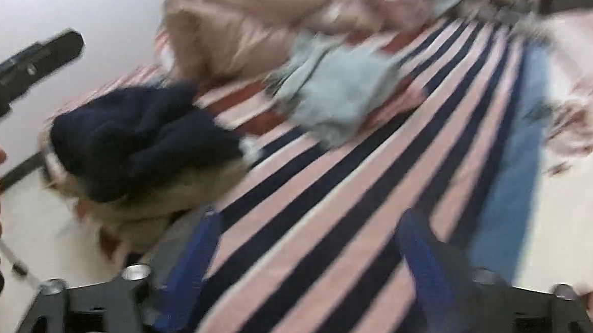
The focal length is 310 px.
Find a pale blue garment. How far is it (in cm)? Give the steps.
Position in the image: (328, 86)
Edges: (300, 125), (357, 47)
Size in the image = sqrt((357 - 300)^2 + (125 - 47)^2) = 97 px
Actual size: about 18.7 cm
Depth = focal length * actual size / size in the image = 310 * 18.7 / 97 = 59.8 cm
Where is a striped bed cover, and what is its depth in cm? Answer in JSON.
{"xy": [309, 321], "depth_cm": 25.5}
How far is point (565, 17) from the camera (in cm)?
86.3
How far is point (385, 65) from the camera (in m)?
0.531
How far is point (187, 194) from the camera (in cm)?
37.3
